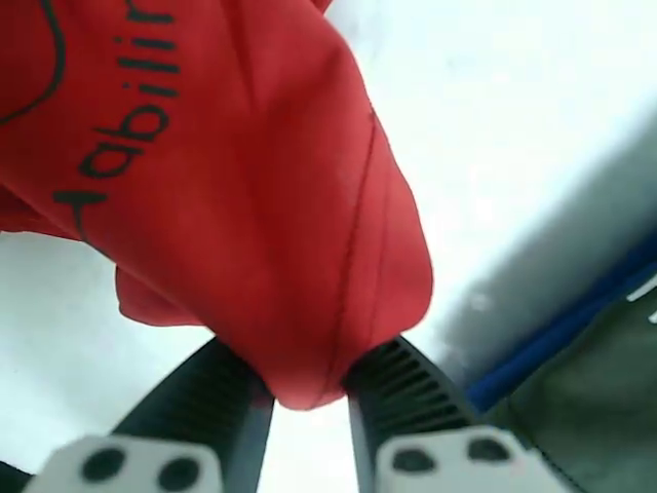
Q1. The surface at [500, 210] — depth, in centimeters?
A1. Around 16.8 cm.

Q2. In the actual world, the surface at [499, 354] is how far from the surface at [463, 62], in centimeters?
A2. My estimate is 12.3 cm.

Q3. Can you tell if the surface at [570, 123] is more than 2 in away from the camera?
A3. yep

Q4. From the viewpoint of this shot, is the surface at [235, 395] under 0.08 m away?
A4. nope

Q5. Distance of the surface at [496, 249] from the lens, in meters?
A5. The surface at [496, 249] sits about 0.176 m away.

